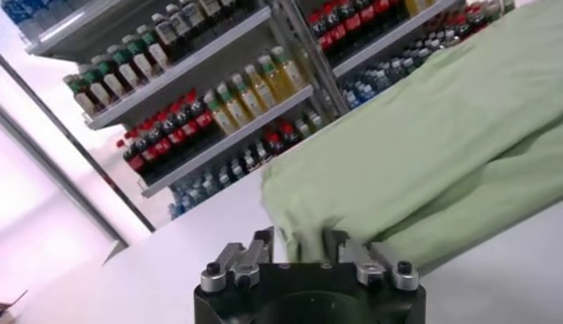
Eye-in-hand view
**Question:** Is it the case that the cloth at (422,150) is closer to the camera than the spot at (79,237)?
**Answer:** yes

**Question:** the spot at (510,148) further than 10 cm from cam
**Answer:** yes

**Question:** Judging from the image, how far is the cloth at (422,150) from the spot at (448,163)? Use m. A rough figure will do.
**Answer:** Close to 0.04 m.

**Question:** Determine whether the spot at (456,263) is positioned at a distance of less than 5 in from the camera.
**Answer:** no

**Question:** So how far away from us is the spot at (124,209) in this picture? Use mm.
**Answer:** 2035 mm, roughly.

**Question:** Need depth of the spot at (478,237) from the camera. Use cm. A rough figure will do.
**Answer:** Estimated at 21 cm.

